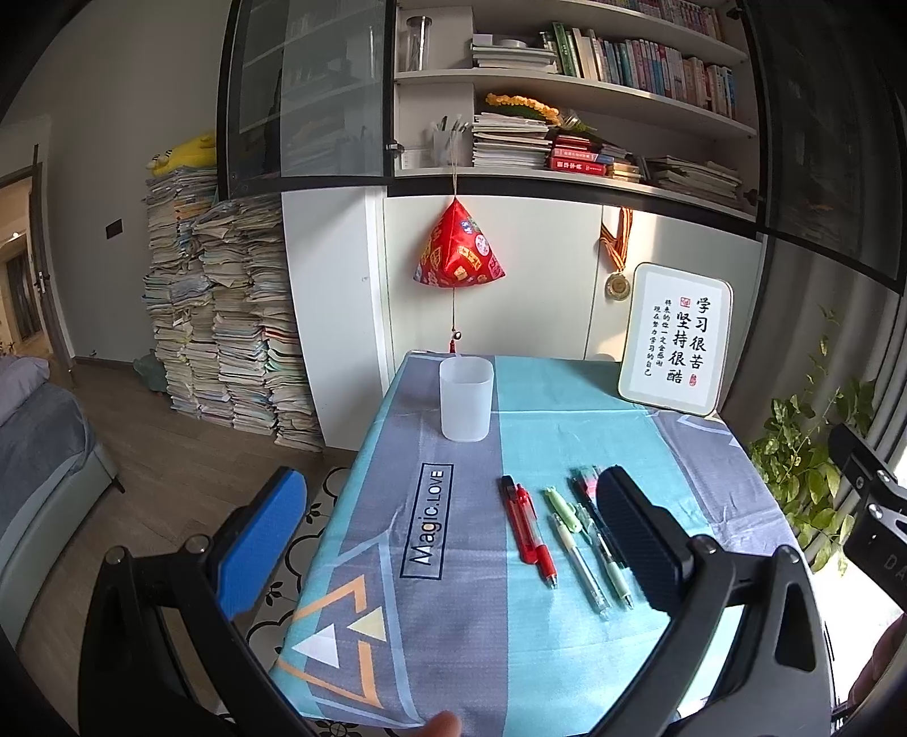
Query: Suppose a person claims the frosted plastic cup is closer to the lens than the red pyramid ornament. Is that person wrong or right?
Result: right
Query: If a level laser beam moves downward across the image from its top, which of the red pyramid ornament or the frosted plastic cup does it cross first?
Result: the red pyramid ornament
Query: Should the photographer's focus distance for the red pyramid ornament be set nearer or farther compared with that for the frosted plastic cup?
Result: farther
